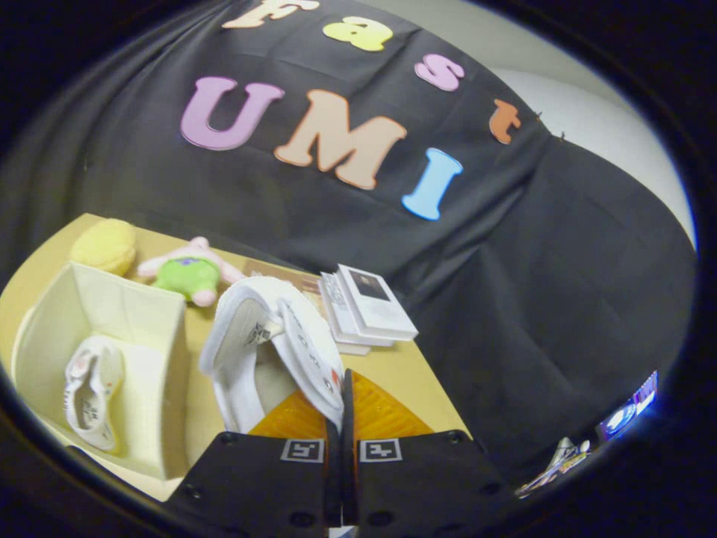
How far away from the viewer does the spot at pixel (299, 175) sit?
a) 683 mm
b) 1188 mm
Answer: a) 683 mm
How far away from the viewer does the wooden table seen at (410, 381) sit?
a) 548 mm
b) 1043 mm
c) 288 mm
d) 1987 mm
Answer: a) 548 mm
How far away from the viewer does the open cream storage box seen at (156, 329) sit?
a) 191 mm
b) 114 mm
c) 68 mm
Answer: a) 191 mm
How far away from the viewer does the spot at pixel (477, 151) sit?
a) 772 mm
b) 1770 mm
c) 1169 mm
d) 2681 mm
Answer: a) 772 mm
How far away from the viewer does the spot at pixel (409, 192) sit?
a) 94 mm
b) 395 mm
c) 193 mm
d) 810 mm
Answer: d) 810 mm
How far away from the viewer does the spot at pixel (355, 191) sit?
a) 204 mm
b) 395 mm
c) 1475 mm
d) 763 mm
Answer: d) 763 mm
